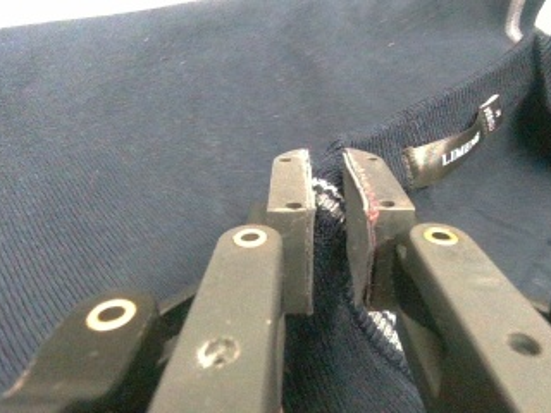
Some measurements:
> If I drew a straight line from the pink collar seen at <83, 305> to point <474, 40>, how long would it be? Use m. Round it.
Not found.
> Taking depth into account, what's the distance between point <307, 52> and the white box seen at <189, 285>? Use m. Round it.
Not visible.
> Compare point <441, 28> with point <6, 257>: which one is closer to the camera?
Point <6, 257>.
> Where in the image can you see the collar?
<422, 129>
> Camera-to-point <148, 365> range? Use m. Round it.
0.06 m.
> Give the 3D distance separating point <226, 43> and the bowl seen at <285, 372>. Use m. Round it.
Not in view.
